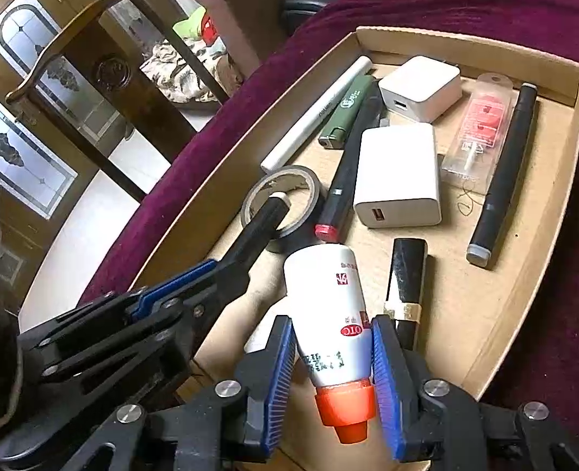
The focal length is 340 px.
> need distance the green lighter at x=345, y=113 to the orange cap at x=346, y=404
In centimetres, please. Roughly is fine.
About 20 cm apart.
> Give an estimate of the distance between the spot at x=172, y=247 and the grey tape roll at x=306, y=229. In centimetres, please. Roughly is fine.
Close to 10 cm.
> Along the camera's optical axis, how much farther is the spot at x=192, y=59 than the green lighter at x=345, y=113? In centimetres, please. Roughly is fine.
The spot at x=192, y=59 is farther by 55 cm.
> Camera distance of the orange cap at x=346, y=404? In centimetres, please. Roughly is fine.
Close to 9 cm.
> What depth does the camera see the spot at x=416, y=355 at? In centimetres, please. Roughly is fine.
About 9 cm from the camera.
